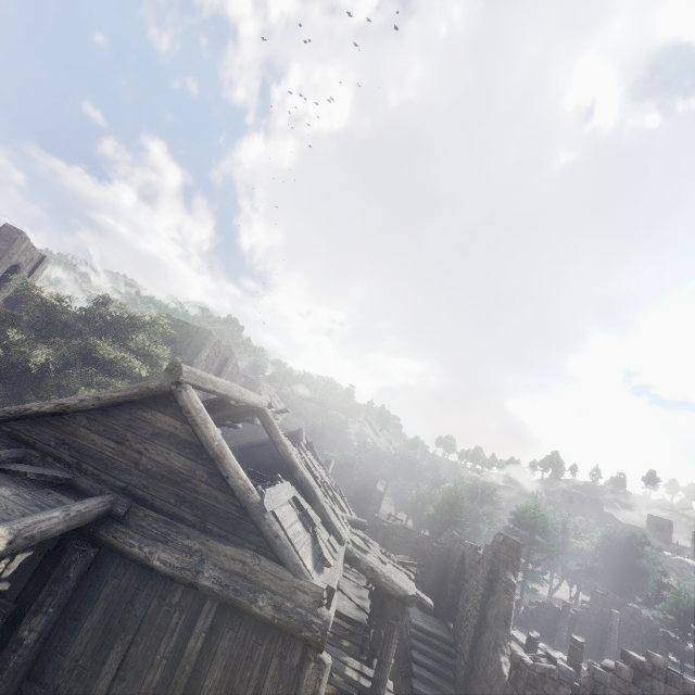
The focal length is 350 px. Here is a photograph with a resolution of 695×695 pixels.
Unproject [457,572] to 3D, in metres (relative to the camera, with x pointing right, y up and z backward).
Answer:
(7.02, -14.36, -22.14)

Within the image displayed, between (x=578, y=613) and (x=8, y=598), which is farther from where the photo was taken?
(x=578, y=613)

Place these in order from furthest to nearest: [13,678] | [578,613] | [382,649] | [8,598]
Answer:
[578,613], [382,649], [8,598], [13,678]

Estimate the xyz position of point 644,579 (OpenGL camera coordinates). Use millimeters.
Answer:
(35656, -27834, -41719)

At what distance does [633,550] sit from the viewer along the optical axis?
4459cm

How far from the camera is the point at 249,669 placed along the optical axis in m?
5.84

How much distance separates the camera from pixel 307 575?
6516mm

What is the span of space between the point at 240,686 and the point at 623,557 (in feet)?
195

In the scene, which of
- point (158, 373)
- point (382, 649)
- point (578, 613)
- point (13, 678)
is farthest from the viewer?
point (578, 613)

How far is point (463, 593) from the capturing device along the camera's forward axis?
20.0 meters

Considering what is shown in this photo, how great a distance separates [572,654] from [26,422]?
2071 centimetres

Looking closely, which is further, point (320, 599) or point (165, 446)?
point (165, 446)

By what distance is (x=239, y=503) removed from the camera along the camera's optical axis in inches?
271

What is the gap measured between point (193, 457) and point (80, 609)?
305cm

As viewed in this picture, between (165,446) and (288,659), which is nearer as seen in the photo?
(288,659)

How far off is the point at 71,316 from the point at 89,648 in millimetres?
18995

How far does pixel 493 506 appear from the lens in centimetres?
6000

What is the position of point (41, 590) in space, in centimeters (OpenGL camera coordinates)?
(-539, -428, -613)

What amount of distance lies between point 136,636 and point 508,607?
1606 centimetres

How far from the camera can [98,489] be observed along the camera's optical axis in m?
6.98

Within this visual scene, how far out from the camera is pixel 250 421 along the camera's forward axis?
15.5 m

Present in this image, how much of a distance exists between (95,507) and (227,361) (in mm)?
31819

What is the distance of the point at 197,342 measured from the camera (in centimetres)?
3253
